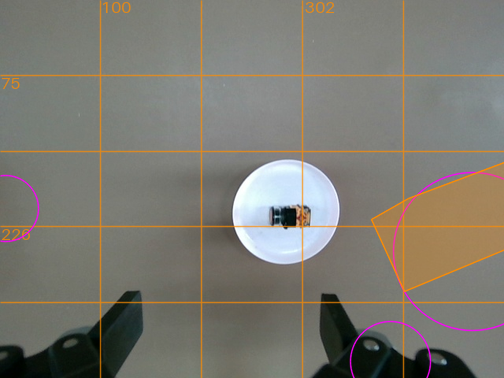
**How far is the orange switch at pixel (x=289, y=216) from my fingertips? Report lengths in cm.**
Approximately 35.7 cm.

